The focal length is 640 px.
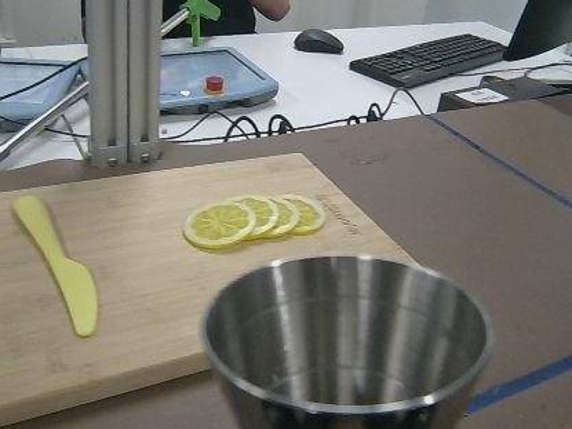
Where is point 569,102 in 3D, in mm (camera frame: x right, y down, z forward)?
(416, -164, 931)

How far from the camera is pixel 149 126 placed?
0.618 m

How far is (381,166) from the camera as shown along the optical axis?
69.4 centimetres

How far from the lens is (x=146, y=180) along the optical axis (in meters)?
0.581

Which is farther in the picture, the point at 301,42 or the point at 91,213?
the point at 301,42

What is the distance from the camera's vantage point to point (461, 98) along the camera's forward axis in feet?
3.294

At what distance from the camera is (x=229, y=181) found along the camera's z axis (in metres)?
0.596

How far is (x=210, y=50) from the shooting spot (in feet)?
3.912

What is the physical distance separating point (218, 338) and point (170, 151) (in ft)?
1.814

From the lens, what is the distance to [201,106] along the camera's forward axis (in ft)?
3.292

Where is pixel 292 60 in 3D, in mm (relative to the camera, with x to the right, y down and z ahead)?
(14, -315, 1292)

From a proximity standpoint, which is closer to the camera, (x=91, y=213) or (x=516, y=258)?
(x=91, y=213)

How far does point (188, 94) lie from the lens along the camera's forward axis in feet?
3.307

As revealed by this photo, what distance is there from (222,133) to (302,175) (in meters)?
0.373

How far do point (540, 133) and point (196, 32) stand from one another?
0.744m

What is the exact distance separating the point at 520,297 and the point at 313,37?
95.5cm

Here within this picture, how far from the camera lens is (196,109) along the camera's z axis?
1.003 metres

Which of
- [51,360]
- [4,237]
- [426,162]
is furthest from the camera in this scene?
[426,162]

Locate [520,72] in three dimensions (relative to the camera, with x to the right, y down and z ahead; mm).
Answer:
(508, -308, 1375)

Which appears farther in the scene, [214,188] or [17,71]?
[17,71]

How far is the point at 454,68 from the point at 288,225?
901 millimetres

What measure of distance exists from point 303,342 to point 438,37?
151.2cm

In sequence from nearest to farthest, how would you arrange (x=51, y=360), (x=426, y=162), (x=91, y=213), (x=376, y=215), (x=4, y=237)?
(x=51, y=360), (x=4, y=237), (x=91, y=213), (x=376, y=215), (x=426, y=162)
